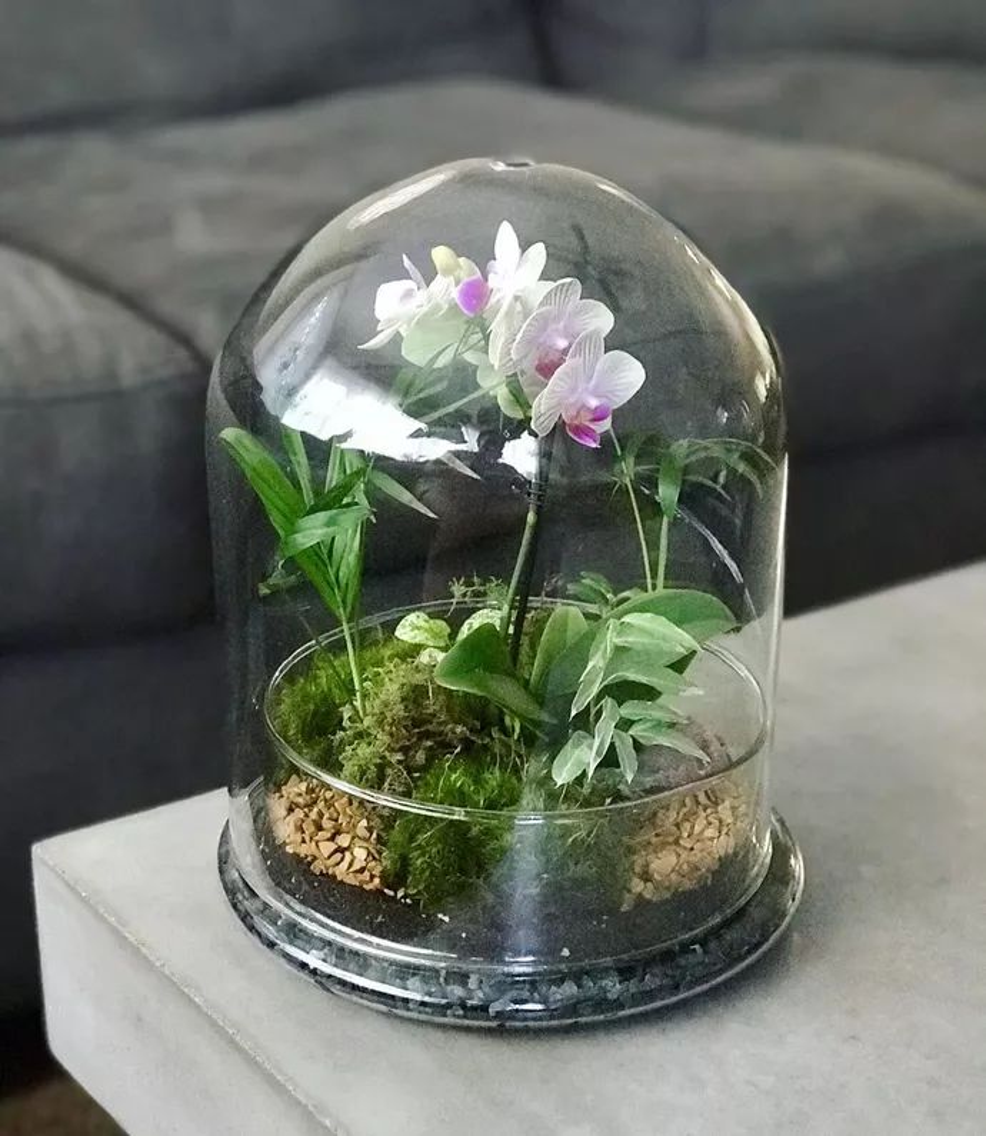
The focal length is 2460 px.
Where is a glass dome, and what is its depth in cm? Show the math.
Pixel: (500, 603)
Edge pixels: (493, 160), (508, 1018)
Size in pixels = √((508 − 493)² + (1018 − 160)²) = 858 px
Real size ≈ 33.0 cm
Depth = focal length × real size / size in pixels = 2460 × 33.0 / 858 = 94.6 cm
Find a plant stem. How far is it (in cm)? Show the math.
Pixel: (526, 550)
Edge pixels: (512, 659), (552, 430)
Size in pixels = √((552 − 512)² + (659 − 430)²) = 232 px
Real size ≈ 8.9 cm
Depth = focal length × real size / size in pixels = 2460 × 8.9 / 232 = 94.4 cm
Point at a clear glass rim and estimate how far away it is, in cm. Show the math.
Pixel: (498, 815)
Edge pixels: (266, 725), (755, 755)
Size in pixels = √((755 − 266)² + (755 − 725)²) = 490 px
Real size ≈ 18.4 cm
Depth = focal length × real size / size in pixels = 2460 × 18.4 / 490 = 92.4 cm
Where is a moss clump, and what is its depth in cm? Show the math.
Pixel: (412, 729)
Edge pixels: (335, 739), (486, 720)
Size in pixels = √((486 − 335)² + (739 − 720)²) = 152 px
Real size ≈ 5.8 cm
Depth = focal length × real size / size in pixels = 2460 × 5.8 / 152 = 93.9 cm
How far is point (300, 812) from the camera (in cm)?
94.3
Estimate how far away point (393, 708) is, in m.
0.94
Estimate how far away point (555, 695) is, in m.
0.92
